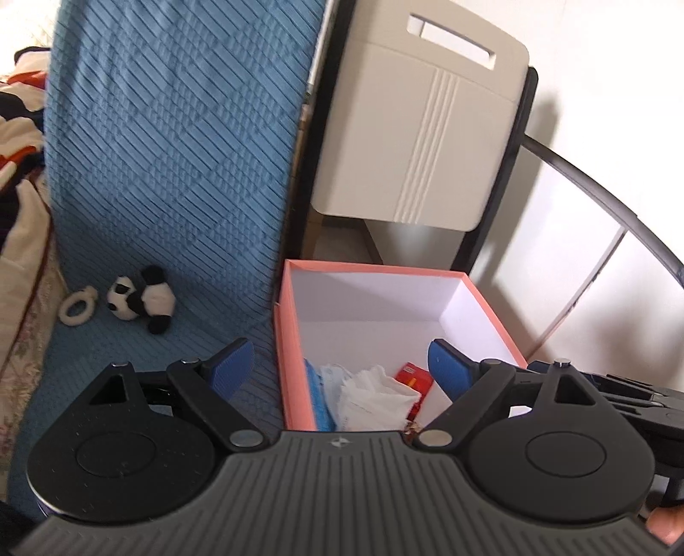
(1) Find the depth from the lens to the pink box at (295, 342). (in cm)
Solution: 33.0 centimetres
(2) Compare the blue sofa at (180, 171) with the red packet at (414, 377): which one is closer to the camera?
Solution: The blue sofa
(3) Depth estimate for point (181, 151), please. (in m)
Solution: 0.335 metres
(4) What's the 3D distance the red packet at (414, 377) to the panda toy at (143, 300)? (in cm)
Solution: 40.8 centimetres
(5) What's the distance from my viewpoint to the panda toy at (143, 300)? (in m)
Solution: 0.395 metres
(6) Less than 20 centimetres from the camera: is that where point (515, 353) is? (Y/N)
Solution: N
